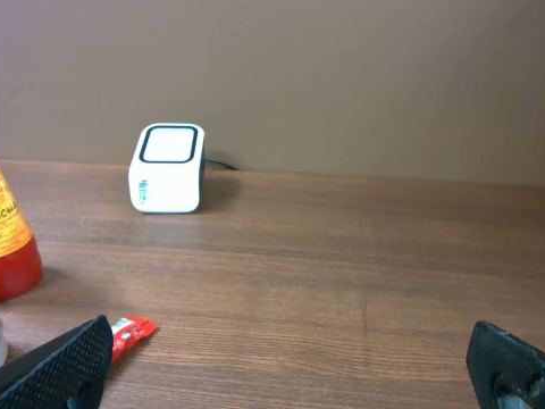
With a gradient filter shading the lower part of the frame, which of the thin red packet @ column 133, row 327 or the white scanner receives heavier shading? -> the thin red packet
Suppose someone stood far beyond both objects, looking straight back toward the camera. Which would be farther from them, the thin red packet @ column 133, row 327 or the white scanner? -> the thin red packet
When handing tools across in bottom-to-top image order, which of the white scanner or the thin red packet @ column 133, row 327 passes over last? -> the white scanner
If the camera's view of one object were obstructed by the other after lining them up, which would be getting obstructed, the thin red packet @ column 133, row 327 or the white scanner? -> the white scanner
